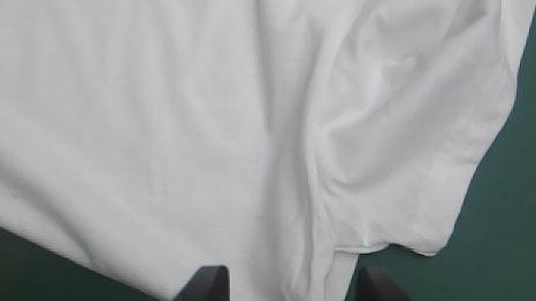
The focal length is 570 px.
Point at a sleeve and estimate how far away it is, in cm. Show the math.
Location: (422, 80)
Edges: (336, 60), (512, 105)
Size in pixels = √((512 − 336)² + (105 − 60)²) = 182 px
Physical size ≈ 10.1 cm
Distance = focal length × physical size ÷ size in pixels = 570 × 10.1 ÷ 182 = 31.6 cm
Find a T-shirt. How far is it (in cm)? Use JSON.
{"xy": [267, 93], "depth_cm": 32.7}
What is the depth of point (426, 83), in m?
0.310
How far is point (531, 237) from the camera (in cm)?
30.3
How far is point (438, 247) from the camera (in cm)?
30.2
